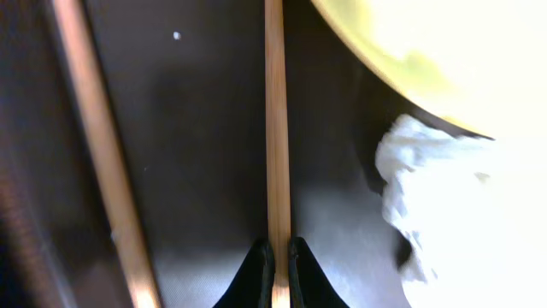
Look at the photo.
Please compute the straight-line distance between pixel (488, 120) and pixel (438, 68). Measure in mm. Reply in plain English.
=> The vector from pixel (488, 120) to pixel (438, 68) has a length of 22mm.
Depth to pixel (129, 85), please. Measure in mm. Reply in plain English.
=> The distance between the camera and pixel (129, 85) comes out to 87mm.
distance pixel (382, 133) and pixel (221, 87)
Measure in mm. Reply in plain English.
=> The direct distance between pixel (382, 133) and pixel (221, 87) works out to 56mm.
Estimate the distance that separates pixel (52, 188) and pixel (129, 85). Measure in mm. Reply in plain English.
=> A straight line from pixel (52, 188) to pixel (129, 85) would be 43mm long.
How far back from the lens is pixel (52, 188)? Measure in mm. Reply in plain English.
=> The camera sees pixel (52, 188) at a depth of 90mm.
Let me know whether pixel (488, 120) is farther from the camera than 130mm.
=> nope
i need the depth for pixel (438, 68)
Measure in mm. Reply in plain English.
=> The distance from the camera to pixel (438, 68) is 86mm.
